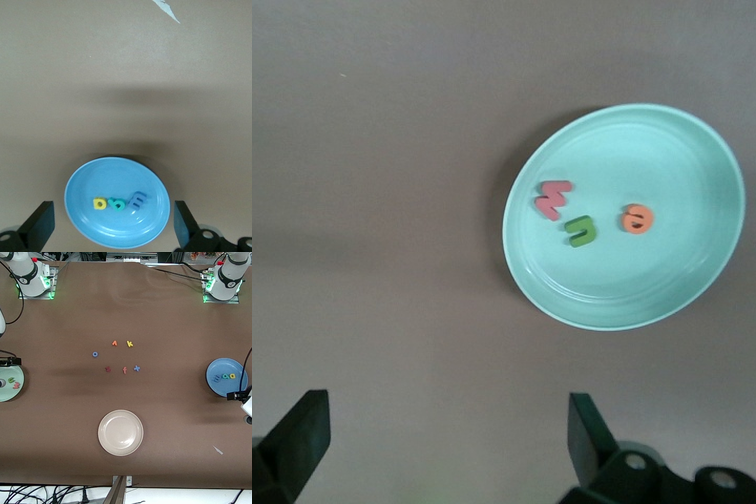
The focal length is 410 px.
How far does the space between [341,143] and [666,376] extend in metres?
0.40

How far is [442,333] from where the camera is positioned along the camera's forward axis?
0.41 metres

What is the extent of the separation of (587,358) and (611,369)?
31mm

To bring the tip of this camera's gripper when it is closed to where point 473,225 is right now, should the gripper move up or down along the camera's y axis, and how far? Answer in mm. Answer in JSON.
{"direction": "up", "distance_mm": 83}

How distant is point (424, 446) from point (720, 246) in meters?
0.38

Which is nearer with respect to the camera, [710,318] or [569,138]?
[569,138]

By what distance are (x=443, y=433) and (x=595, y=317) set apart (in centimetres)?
22.7

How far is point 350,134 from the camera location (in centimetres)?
32.7

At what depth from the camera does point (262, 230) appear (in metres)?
0.35

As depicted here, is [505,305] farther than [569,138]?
Yes

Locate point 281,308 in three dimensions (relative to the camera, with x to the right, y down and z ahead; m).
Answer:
(-0.220, 0.057, 0.388)

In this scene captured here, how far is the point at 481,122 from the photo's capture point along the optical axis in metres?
0.33

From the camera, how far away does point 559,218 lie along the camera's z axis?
35.8cm

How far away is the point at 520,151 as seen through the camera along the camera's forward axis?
340 mm

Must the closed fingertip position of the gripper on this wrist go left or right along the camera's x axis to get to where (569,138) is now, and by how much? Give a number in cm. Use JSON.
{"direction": "right", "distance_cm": 7.3}

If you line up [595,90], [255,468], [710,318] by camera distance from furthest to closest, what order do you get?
1. [710,318]
2. [595,90]
3. [255,468]

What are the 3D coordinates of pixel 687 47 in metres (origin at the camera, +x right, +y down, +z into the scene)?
(0.139, -0.156, 0.316)

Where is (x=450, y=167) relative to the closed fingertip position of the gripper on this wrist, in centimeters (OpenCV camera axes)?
(-2.5, -13.2, 18.0)

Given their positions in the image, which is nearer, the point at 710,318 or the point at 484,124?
the point at 484,124

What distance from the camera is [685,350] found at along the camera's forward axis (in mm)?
428

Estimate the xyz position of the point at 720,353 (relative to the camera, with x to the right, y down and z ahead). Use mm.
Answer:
(224, 105, 431)

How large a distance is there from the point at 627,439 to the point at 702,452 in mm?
93

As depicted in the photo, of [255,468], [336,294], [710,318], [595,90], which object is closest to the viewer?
[255,468]

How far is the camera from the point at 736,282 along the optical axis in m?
0.40

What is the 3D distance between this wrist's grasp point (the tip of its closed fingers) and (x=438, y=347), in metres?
0.26

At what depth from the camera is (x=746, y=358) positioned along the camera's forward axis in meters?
0.43

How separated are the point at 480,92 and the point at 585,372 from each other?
0.30 metres
